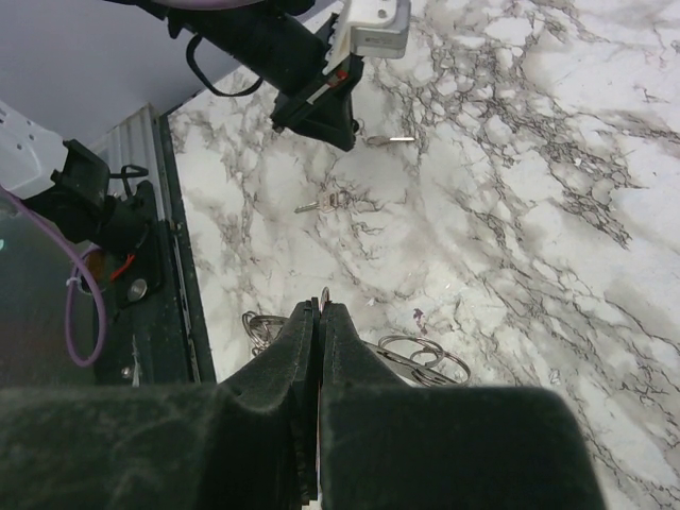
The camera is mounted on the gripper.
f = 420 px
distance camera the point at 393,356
The camera is 35.4cm from the point at 393,356.

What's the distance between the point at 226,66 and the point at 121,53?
approx 15.9cm

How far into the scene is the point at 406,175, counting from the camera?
The camera is 43.5cm from the point at 406,175.

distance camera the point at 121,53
Roughly 64.2cm from the viewpoint.

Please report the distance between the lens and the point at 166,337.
Looks like 46.7cm.

